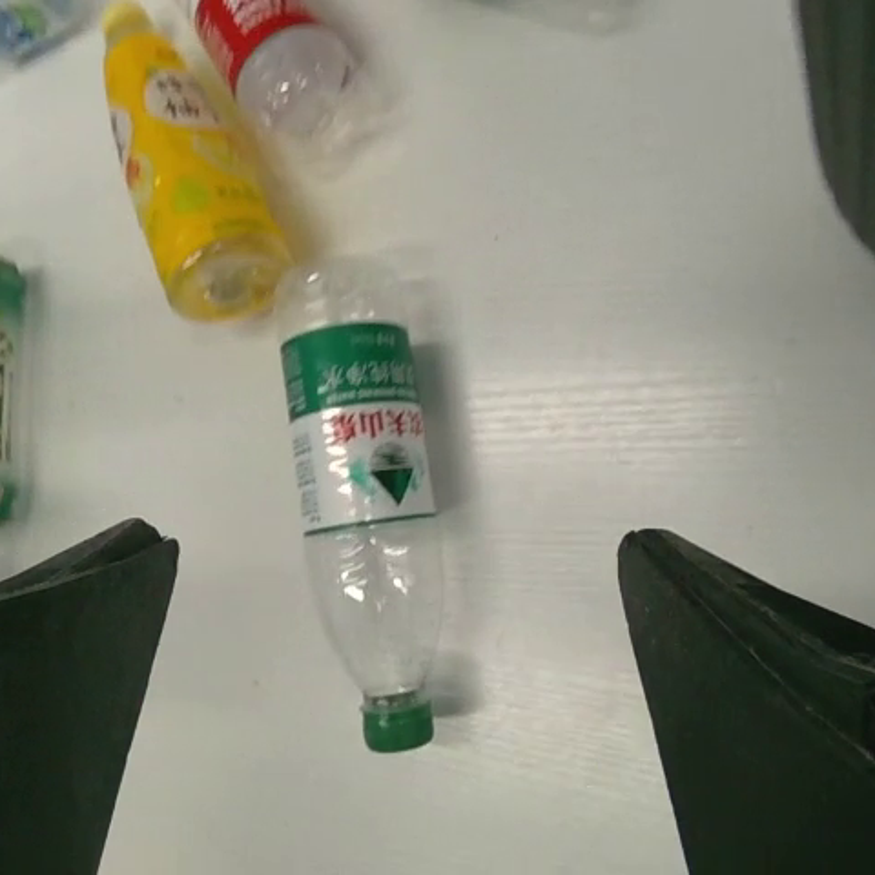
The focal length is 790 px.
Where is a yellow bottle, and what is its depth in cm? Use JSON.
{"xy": [205, 217], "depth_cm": 38.7}
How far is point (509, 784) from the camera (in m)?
0.368
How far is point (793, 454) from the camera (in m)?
0.326
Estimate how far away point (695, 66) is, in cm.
35.5
